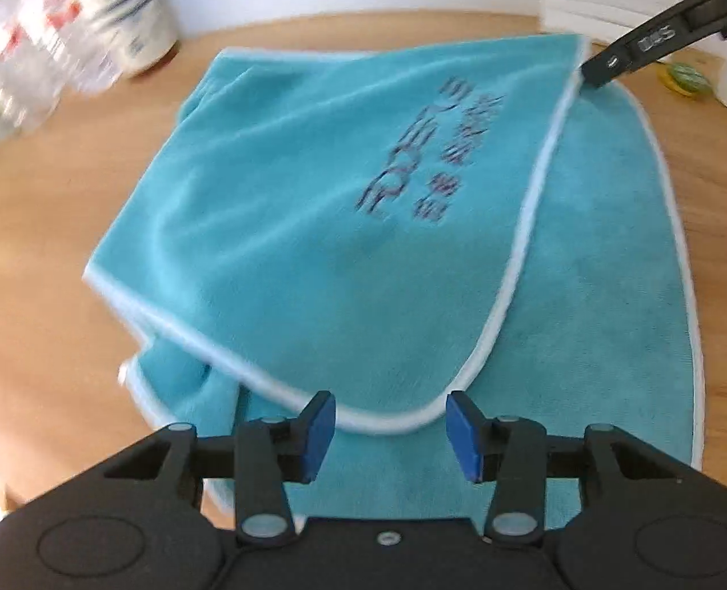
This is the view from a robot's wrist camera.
In this picture, how far from the camera is the towel at pixel (333, 179)? 10.4 in
does the spot at pixel (539, 370) sit closer to the lens than the spot at pixel (89, 414) does
True or false? true
What's the as-the-crow-flies distance from the towel at pixel (333, 179) to the spot at pixel (286, 237)? 2.0 in
quick q: the spot at pixel (106, 49) farther from cam than the spot at pixel (654, 244)? True or false? true
If I'm looking through this camera, how far away is the spot at pixel (639, 191)? 8.5 in
Please compute the straight-line distance between the spot at pixel (102, 67) and the spot at pixel (654, 244). 22.8 in
Compare the depth of the spot at pixel (286, 237) and the spot at pixel (102, 67). Which is farther? the spot at pixel (102, 67)
